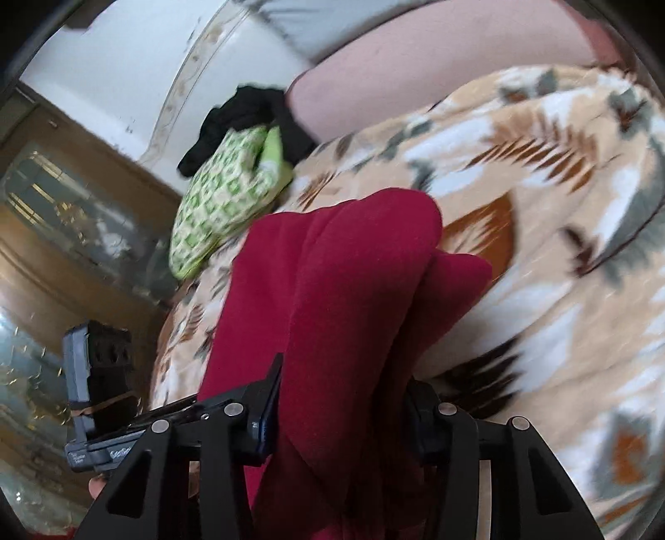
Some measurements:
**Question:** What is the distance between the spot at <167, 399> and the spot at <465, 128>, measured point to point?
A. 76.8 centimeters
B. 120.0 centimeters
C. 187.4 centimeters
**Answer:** A.

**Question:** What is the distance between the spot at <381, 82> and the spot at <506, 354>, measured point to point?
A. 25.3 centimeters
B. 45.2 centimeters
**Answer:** B.

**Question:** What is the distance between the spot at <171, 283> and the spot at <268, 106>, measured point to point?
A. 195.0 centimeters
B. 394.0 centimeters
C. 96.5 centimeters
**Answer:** C.

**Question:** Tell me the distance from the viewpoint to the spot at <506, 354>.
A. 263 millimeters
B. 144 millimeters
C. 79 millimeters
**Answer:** B.

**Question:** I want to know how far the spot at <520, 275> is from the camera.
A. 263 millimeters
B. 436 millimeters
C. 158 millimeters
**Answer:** C.

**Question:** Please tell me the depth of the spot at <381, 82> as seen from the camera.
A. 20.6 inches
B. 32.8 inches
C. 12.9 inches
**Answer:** C.

